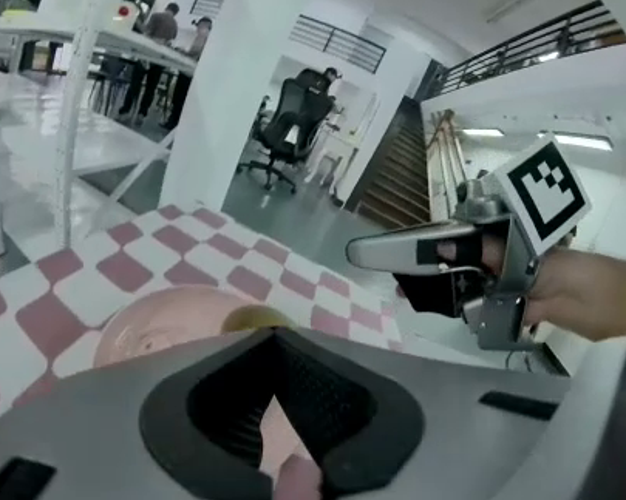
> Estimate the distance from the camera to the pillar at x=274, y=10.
55 centimetres
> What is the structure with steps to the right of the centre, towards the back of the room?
A staircase
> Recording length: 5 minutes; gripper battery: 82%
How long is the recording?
The recording is 5 minutes long.
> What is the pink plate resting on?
A checked tablecloth
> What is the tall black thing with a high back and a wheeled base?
It is an office chair.
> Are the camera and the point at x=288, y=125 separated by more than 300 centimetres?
No
